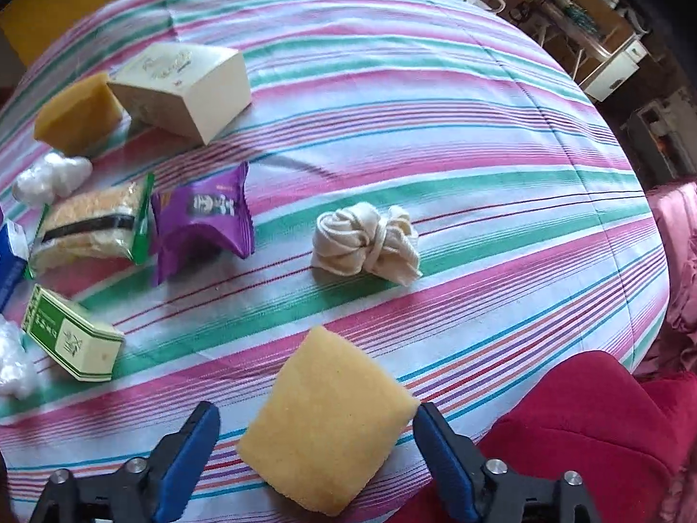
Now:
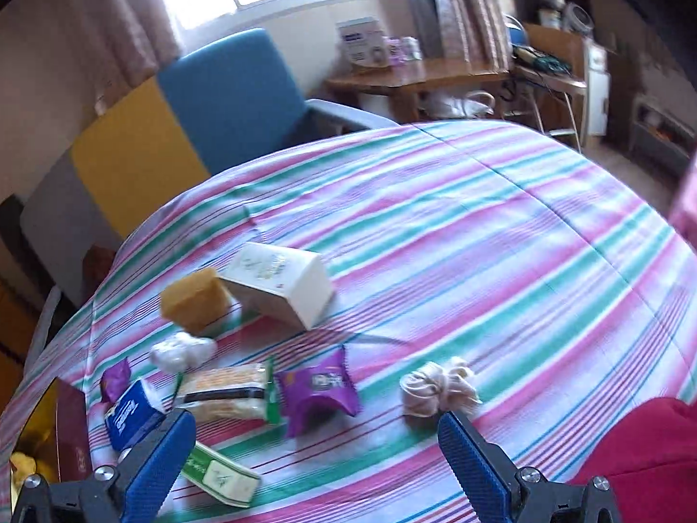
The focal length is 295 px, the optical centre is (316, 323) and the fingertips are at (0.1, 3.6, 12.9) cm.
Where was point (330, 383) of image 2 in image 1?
[217, 208]
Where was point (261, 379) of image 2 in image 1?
[131, 203]
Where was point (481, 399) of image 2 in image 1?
[421, 270]
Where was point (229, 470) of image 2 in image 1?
[82, 332]
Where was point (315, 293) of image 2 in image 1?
[224, 98]
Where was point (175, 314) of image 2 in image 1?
[51, 134]
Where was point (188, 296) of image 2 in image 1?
[68, 109]
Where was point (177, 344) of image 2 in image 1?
[44, 168]
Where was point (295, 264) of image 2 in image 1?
[205, 60]
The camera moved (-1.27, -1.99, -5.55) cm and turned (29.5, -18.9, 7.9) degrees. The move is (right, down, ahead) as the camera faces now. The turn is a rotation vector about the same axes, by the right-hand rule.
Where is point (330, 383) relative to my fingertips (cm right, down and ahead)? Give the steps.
Same point in image 1: (217, 208)
Lens distortion: too large to triangulate
Estimated depth ≈ 19.7 cm
Right of the camera = (x − centre x) × depth ÷ focal length = (330 − 316) × 19.7 ÷ 295 = 0.9 cm
Down from the camera = (y − centre y) × depth ÷ focal length = (383 − 323) × 19.7 ÷ 295 = 4.0 cm
Offset = (right, down, depth) − fingertips = (0.9, 4.0, 19.7) − (0.1, 3.6, 12.9) = (0.8, 0.4, 6.8) cm
Would the fingertips close on that exact spot? no
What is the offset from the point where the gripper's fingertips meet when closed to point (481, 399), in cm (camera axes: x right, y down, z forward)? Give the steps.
Same point in image 1: (421, 270)
Lens distortion: too large to triangulate
Estimated depth ≈ 18.1 cm
Right of the camera ≈ 11.7 cm
Down from the camera ≈ 5.4 cm
Offset = (right, down, depth) − fingertips = (11.7, 5.4, 18.1) − (0.1, 3.6, 12.9) = (11.6, 1.8, 5.2) cm
Would the fingertips close on that exact spot? no
